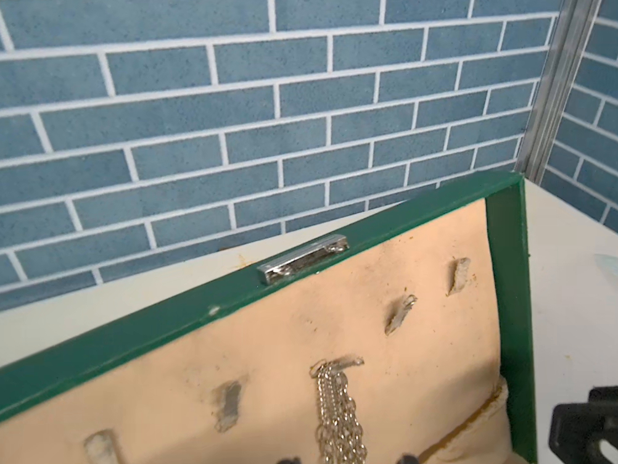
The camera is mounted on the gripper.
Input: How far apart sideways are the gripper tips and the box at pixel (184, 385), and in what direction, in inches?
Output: Left: 1.9 in
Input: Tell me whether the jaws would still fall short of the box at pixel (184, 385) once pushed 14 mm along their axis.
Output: Yes
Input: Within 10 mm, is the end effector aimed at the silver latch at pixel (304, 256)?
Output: No
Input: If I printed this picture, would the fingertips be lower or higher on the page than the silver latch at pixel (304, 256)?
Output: Lower
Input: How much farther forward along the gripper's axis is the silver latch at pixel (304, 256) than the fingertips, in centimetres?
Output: ~5.5 cm
